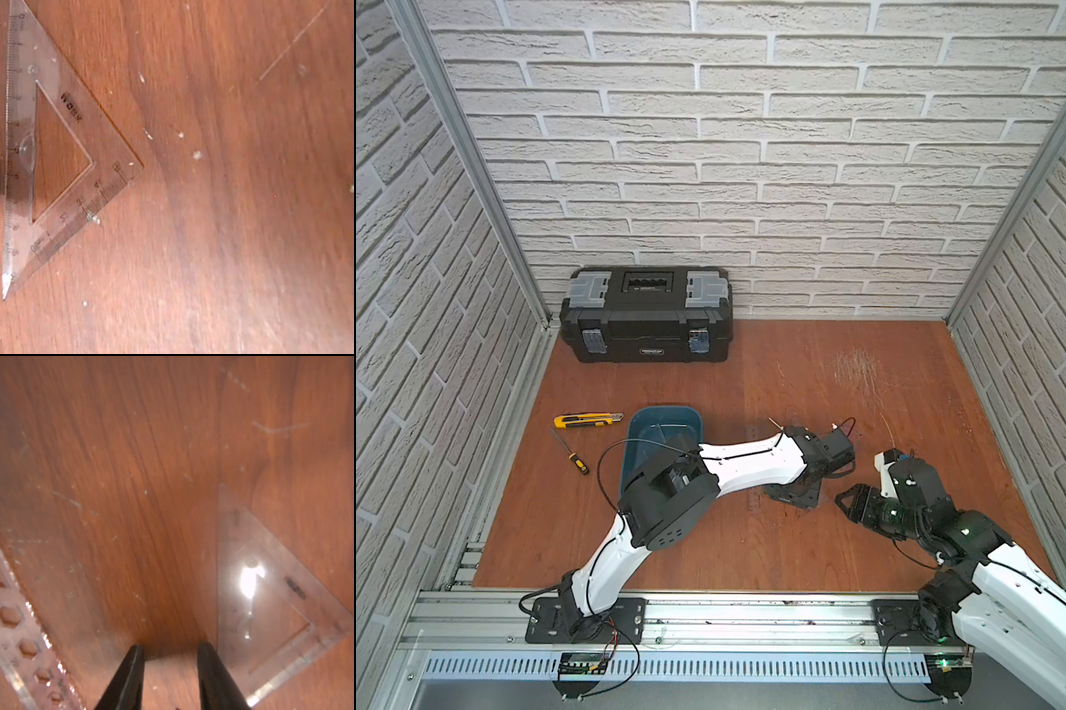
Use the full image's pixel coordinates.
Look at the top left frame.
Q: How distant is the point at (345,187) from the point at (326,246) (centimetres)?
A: 1.6 cm
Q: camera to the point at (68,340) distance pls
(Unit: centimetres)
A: 18.1 cm
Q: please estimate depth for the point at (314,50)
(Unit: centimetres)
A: 13.3 cm
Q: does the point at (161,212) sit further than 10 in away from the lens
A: no
